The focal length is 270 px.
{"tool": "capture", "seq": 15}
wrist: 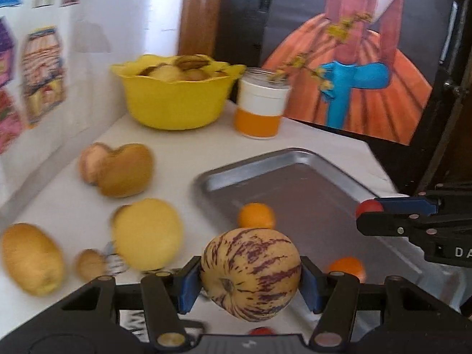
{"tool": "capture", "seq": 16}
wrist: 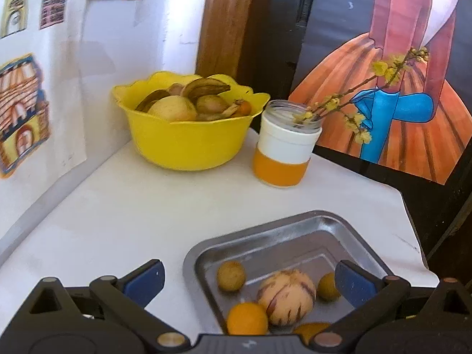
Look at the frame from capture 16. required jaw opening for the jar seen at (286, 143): 2.9 inches
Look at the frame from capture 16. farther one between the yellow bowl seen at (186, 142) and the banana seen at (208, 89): The banana
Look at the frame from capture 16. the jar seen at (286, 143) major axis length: 4.5 inches
